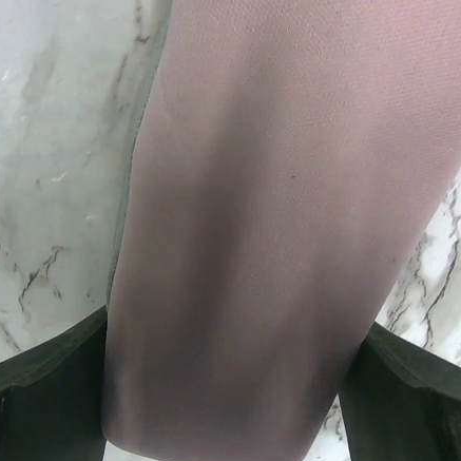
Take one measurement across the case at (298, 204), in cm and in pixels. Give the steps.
Actual size: about 6.4 cm
Endpoints: (142, 119), (406, 263)
Size in pixels = sqrt((406 - 142)^2 + (263 - 119)^2) = 301 px
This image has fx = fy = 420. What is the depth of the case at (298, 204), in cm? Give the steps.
Depth = focal length * actual size / size in pixels = 420 * 6.4 / 301 = 8.9 cm
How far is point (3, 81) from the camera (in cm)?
11.5
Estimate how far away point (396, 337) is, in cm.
10.5
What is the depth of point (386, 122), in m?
0.08
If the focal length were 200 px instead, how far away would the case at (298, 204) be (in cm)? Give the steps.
Depth = focal length * actual size / size in pixels = 200 * 6.4 / 301 = 4.3 cm
